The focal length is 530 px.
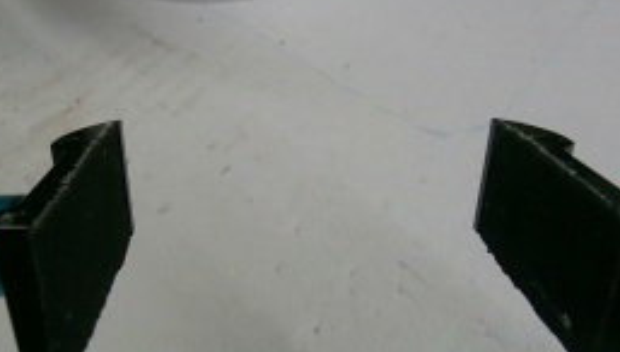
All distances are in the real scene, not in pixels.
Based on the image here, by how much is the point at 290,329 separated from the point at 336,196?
0.201 ft

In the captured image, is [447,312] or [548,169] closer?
[548,169]

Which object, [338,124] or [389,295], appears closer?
[389,295]

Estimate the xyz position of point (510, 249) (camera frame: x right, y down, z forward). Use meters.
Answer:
(0.037, 0.014, 0.102)

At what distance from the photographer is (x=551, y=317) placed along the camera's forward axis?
0.09 meters

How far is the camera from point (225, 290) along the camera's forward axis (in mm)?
196

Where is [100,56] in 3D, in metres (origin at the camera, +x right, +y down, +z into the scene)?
(-0.111, -0.063, 0.268)

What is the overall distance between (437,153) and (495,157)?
0.14 m

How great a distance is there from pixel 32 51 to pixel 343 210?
0.19 m

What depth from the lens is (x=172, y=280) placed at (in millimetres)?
197

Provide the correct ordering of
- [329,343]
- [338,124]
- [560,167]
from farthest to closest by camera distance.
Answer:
[338,124] → [329,343] → [560,167]

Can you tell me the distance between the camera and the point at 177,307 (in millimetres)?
190

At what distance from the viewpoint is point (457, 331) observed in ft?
0.63

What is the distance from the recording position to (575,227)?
0.09 metres

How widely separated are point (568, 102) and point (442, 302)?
0.424 ft

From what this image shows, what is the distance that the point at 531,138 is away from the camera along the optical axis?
0.10 m

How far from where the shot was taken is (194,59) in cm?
27.0

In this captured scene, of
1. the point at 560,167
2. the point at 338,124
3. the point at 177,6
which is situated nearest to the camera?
the point at 560,167

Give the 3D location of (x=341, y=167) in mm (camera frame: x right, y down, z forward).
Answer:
(13, -4, 234)

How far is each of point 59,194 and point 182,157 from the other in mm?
156

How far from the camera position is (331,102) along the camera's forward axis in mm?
257

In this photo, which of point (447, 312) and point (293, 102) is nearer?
point (447, 312)
